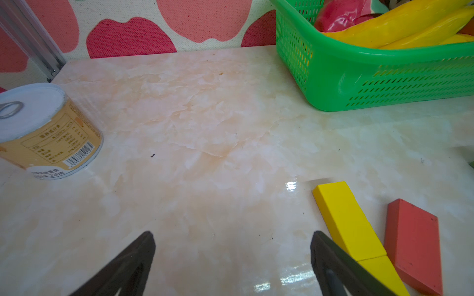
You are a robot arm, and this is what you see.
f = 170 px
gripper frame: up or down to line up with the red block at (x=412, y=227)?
To aim directly at the red block at (x=412, y=227), the end effector must shift, in its own frame, down.
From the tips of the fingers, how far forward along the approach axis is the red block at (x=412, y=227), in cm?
It's 3.3 cm.
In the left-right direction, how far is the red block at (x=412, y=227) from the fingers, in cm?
15.2 cm to the right to line up with the red block at (x=412, y=227).
